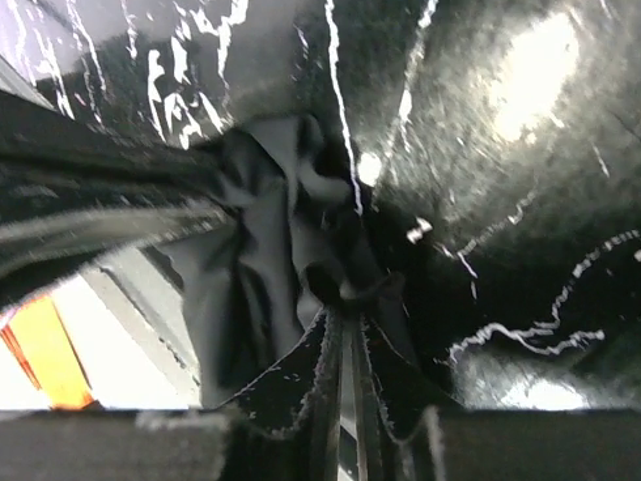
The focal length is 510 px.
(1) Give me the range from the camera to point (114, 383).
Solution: Depth: 55.4 centimeters.
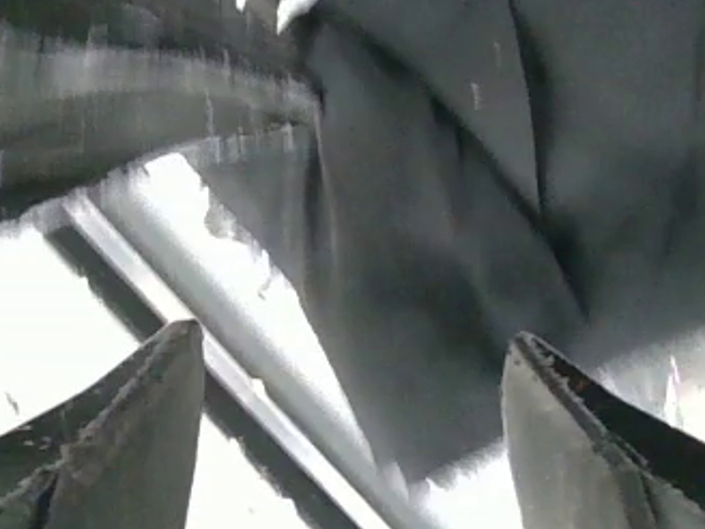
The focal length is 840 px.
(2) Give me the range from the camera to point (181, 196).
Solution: Depth: 21.5 centimeters.
